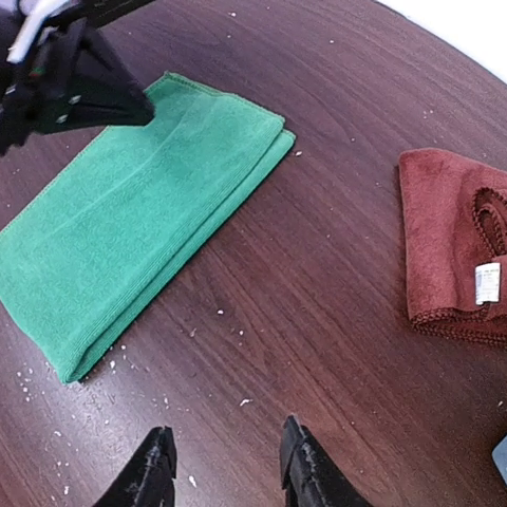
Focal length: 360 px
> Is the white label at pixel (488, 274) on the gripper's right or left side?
Right
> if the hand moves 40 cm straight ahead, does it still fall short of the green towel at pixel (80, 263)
No
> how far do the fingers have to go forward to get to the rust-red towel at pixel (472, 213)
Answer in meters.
0.160 m
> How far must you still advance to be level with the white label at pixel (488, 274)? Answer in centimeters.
9.8 cm
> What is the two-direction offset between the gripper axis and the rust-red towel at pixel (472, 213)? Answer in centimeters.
Right: 19.1 cm / up: 2.1 cm
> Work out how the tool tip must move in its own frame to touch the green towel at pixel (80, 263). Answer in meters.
Left: 0.117 m / down: 0.032 m / forward: 0.185 m
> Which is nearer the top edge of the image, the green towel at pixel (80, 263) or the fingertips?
The green towel at pixel (80, 263)
